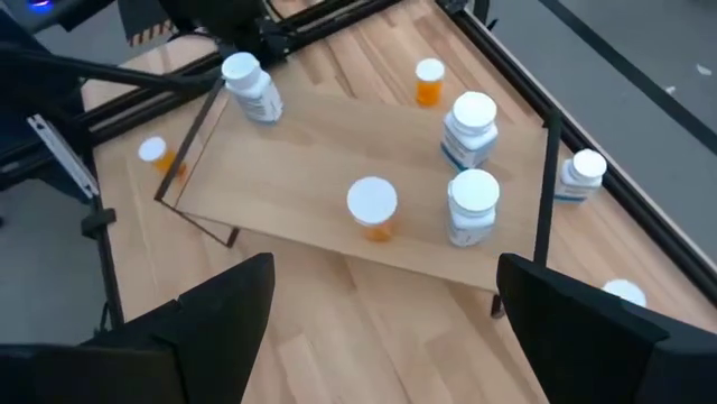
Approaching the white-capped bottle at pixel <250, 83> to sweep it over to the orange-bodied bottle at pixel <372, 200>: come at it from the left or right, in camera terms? left
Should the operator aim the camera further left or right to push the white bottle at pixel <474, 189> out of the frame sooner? left
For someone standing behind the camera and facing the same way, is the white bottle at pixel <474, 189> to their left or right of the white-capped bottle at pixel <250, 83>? right
